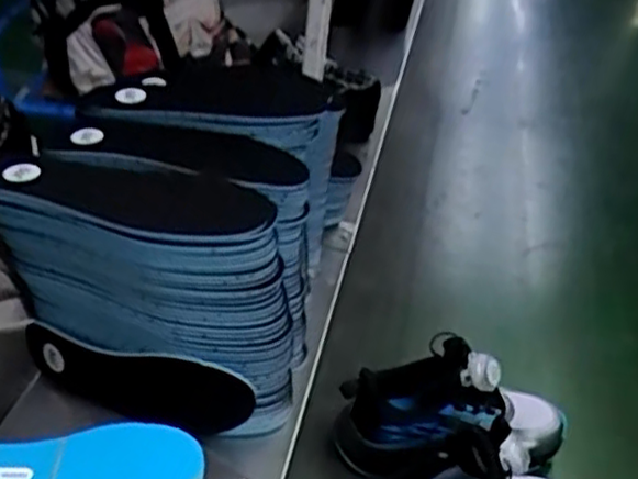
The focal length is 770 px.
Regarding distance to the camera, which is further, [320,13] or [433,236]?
[433,236]

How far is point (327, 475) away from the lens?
0.641 metres

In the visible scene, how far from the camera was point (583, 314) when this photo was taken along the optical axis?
2.856 ft

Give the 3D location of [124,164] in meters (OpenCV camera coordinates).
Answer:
(-0.159, -0.062, 0.627)

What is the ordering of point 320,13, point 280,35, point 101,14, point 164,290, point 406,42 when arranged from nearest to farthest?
point 164,290 → point 320,13 → point 280,35 → point 101,14 → point 406,42

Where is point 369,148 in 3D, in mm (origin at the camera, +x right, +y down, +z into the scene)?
(69, -124, 1060)

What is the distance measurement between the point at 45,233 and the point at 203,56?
0.833m

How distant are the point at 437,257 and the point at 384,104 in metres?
0.332

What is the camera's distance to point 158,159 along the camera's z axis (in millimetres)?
637

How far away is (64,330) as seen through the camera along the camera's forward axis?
0.637 meters

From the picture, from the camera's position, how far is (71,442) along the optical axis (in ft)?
1.635

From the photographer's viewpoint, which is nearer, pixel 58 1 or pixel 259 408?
pixel 259 408

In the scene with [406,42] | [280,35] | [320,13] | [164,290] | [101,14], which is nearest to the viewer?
[164,290]

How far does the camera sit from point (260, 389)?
615mm

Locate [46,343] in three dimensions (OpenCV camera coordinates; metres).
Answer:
(-0.231, 0.088, 0.646)

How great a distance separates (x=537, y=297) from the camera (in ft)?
2.944

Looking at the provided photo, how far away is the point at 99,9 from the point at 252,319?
2.821ft

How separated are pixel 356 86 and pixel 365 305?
35.6 centimetres

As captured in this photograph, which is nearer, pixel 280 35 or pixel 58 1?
pixel 280 35

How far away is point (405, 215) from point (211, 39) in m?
0.542

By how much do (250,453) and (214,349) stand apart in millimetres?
108

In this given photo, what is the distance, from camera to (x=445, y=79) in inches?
58.05

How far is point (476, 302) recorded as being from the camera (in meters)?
0.941
